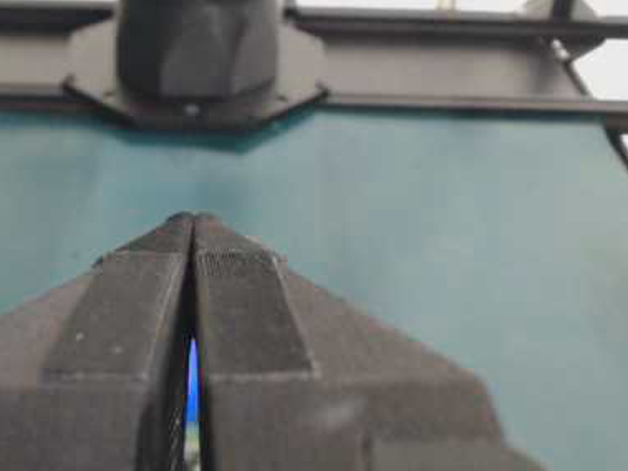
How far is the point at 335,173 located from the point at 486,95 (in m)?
0.185

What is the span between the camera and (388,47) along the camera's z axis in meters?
0.930

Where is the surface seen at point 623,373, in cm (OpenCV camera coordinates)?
(16.5, 7.4, 58.3)

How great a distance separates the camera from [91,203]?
2.236 ft

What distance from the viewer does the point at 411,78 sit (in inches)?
34.57

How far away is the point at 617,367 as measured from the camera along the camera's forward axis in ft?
1.929

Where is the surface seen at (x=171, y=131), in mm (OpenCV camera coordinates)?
(-104, -75, 762)

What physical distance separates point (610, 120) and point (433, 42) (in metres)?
0.188

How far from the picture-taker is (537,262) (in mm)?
661

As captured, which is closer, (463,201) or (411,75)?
(463,201)

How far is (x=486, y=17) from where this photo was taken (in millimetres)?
965

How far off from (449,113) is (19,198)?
1.108ft

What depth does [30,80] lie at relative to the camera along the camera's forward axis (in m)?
0.828

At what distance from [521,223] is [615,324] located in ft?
0.355

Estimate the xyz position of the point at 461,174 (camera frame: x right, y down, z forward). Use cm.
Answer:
(10.2, -4.2, 74.4)

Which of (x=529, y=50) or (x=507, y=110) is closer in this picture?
(x=507, y=110)

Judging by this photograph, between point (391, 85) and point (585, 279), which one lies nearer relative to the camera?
point (585, 279)

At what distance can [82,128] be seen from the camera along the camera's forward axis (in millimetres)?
767

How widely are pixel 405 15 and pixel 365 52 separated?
0.066m

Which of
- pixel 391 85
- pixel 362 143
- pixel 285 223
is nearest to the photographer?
pixel 285 223

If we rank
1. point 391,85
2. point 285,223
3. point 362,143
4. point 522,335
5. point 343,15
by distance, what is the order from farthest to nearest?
point 343,15, point 391,85, point 362,143, point 285,223, point 522,335

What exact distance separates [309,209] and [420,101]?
17.8cm

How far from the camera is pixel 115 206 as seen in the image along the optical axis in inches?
26.76
